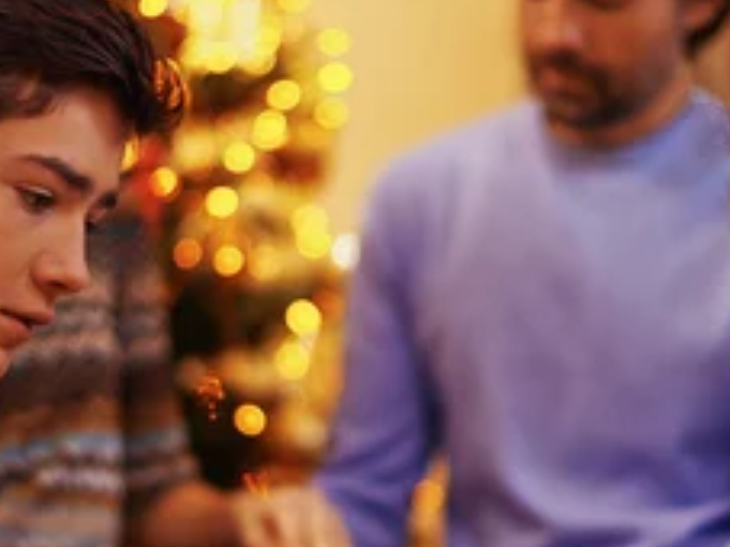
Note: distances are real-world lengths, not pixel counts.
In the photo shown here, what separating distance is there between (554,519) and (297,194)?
1266 mm

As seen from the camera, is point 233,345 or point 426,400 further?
point 233,345

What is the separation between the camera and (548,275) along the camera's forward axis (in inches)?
115

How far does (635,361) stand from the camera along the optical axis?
2.82 meters

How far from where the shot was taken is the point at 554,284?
9.52 feet

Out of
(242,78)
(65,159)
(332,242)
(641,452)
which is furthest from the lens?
(332,242)

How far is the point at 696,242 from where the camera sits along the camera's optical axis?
2860mm

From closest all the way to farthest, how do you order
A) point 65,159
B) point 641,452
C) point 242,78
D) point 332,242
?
1. point 65,159
2. point 641,452
3. point 242,78
4. point 332,242

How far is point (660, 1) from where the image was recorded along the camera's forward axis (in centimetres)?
288

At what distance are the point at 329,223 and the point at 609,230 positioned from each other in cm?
215

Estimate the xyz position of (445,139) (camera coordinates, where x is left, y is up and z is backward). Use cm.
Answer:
(-11, 17, -308)

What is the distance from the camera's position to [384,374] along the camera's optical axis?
3009 millimetres

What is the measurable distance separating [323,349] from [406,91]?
90cm

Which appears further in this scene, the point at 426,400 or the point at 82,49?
the point at 426,400

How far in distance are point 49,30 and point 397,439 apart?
1.42 meters

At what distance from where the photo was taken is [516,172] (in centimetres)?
299

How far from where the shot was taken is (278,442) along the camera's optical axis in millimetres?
3821

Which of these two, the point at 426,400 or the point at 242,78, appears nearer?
the point at 426,400

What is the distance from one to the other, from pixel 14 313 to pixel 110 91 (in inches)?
7.0

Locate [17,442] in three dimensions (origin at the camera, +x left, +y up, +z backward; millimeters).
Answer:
(381, -185, -2574)

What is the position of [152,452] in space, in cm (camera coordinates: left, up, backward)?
(25, -21, -277)

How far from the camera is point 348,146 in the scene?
513 centimetres

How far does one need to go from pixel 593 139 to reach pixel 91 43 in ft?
4.44
